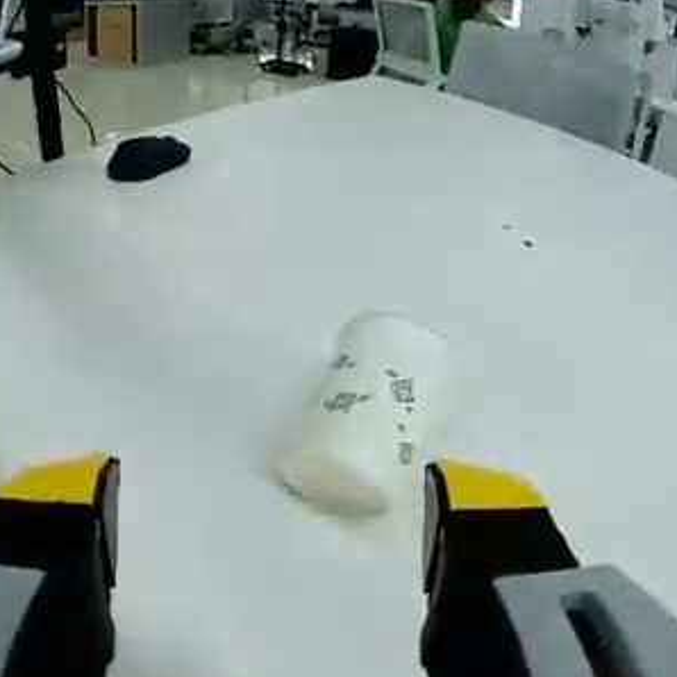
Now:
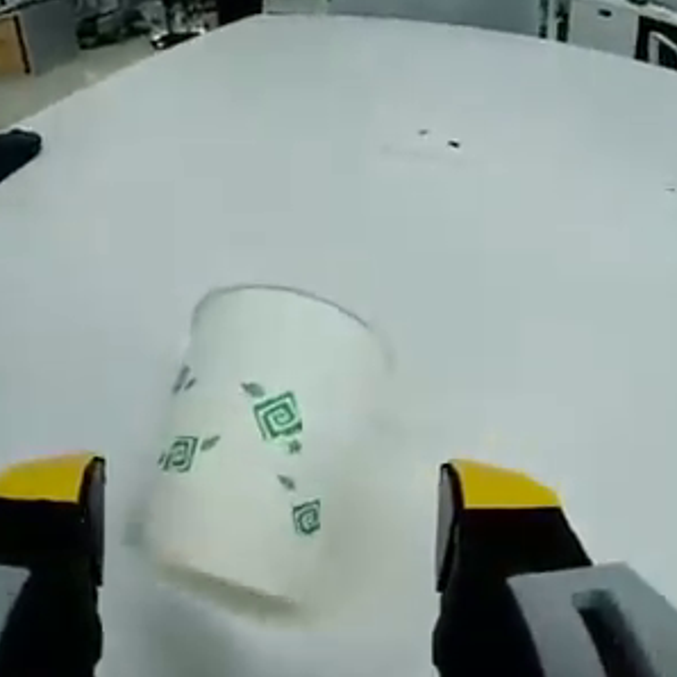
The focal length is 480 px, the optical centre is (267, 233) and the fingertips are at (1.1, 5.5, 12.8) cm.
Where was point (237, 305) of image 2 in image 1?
[385, 325]
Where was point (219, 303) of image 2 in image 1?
[372, 322]
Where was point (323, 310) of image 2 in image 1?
[435, 338]
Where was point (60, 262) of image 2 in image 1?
[212, 262]
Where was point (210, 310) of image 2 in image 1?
[365, 325]
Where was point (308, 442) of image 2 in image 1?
[415, 409]
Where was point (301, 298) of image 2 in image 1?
[422, 328]
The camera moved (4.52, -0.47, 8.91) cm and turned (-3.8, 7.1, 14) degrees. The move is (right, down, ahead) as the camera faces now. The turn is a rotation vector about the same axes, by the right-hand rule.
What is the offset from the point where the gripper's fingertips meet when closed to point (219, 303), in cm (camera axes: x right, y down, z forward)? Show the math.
Match in image 1: (372, 322)
Lens distortion: small
Without the rotation = (372, 322) rotated by (3.8, -7.1, -14) degrees = (325, 268)
Parallax in x = 325 - 219 = 106 px
Pixels from centre = 325 - 267 = 58 px
Depth = (focal length * move right - pixels from centre * move ahead) / parallax = (480 * 4.52 - 58 * 8.91) / 106 = (2169.6 - 516.78) / 106 = 1652.82 / 106 = 15.6 cm
Right of the camera = (x - centre x) * depth / focal length = (219 - 267) * 15.6 / 480 = -1.6 cm
Down from the camera = (y - centre y) * depth / focal length = (303 - 233) * 15.6 / 480 = 2.3 cm
From the fingertips = (right, down, depth) - fingertips = (-1.6, 2.3, 15.6) - (1.1, 5.5, 12.8) = (-2.7, -3.2, 2.8) cm
Between the fingers? no
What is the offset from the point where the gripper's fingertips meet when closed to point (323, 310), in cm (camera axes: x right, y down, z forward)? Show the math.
Match in image 1: (435, 338)
Lens distortion: too large to triangulate
Depth by eye: about 14.2 cm
Right of the camera = (x - centre x) * depth / focal length = (323 - 267) * 14.2 / 480 = 1.7 cm
Down from the camera = (y - centre y) * depth / focal length = (310 - 233) * 14.2 / 480 = 2.3 cm
From the fingertips = (right, down, depth) - fingertips = (1.7, 2.3, 14.2) - (1.1, 5.5, 12.8) = (0.6, -3.2, 1.4) cm
Between the fingers? no
